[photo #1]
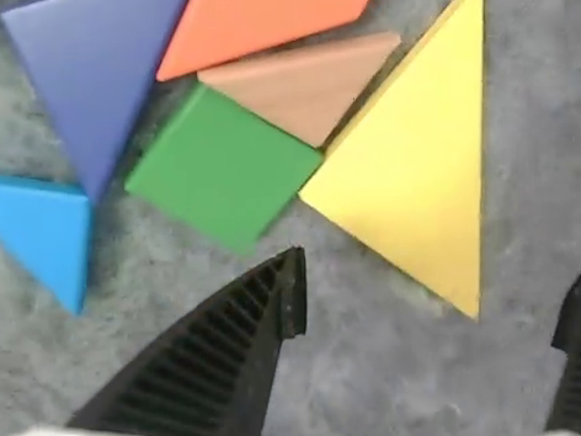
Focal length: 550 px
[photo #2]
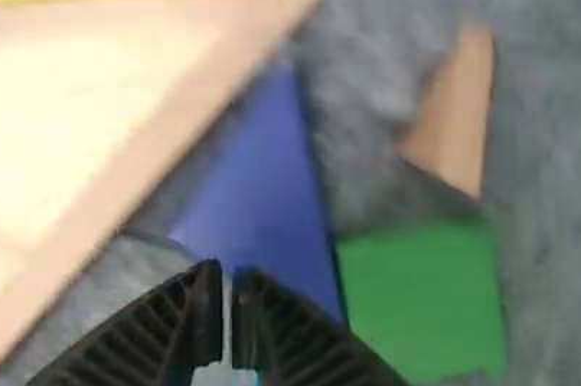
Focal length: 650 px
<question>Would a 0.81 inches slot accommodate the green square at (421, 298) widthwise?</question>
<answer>No</answer>
